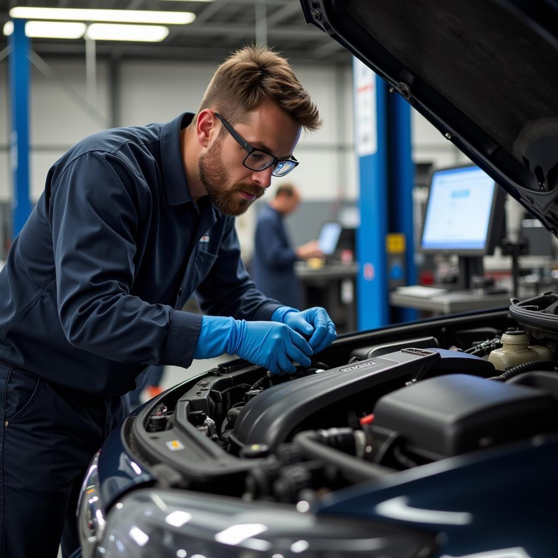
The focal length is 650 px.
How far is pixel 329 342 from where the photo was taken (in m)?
1.56

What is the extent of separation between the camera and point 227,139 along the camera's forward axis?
1524mm

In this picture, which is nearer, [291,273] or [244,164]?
[244,164]

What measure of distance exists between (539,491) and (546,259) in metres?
4.05

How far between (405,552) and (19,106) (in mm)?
6796

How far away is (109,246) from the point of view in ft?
4.29

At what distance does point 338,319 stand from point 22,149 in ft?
12.0

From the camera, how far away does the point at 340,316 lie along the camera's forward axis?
6793 mm

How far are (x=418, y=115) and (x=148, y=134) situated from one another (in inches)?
417

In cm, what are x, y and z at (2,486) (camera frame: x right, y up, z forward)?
(-61, -46, 143)

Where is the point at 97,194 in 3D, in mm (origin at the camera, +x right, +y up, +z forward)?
(-371, 174, 1322)

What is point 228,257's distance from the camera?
76.6 inches

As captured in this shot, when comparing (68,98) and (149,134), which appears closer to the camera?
(149,134)

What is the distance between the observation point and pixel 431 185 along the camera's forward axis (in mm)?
3188

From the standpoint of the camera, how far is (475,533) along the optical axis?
2.32 ft

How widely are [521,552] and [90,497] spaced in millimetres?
642

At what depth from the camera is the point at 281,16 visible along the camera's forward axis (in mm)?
8977

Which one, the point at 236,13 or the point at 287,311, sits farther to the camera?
the point at 236,13

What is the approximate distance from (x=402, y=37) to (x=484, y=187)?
1.60 meters

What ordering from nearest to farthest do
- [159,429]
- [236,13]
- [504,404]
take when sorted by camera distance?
[504,404]
[159,429]
[236,13]

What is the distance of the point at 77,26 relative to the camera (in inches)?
260

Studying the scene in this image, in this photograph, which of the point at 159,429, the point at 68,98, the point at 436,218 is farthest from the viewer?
the point at 68,98

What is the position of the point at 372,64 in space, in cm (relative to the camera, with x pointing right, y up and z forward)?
(21, 49, 146)
